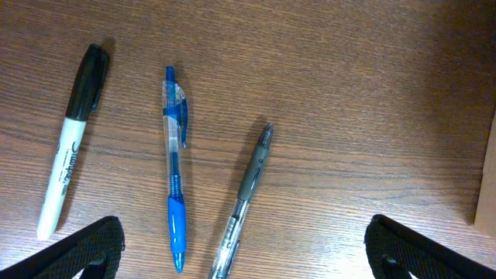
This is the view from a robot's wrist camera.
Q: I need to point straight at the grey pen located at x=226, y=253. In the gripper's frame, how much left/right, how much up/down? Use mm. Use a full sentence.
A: The gripper should go 15 millimeters to the left and 78 millimeters down.
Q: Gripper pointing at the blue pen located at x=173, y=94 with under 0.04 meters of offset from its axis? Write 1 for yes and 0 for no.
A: 0
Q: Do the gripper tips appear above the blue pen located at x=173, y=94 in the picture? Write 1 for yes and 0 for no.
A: 0.
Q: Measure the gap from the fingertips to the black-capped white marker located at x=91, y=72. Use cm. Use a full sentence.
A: Measured at the fingertips, my distance to the black-capped white marker located at x=91, y=72 is 14.2 centimeters.
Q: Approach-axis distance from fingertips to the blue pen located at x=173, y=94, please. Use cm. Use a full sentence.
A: The blue pen located at x=173, y=94 lies ahead of the gripper tips, along the gripper axis, by 9.3 centimeters.
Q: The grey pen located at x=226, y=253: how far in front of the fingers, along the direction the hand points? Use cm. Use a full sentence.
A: Counting only the direction the gripper points, the grey pen located at x=226, y=253 is ahead of the jaw tips by 5.4 centimeters.
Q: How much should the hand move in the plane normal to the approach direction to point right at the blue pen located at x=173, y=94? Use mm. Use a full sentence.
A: Move the gripper 50 millimeters to the left and 26 millimeters up.
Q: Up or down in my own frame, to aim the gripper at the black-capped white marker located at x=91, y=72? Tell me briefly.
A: Go up.
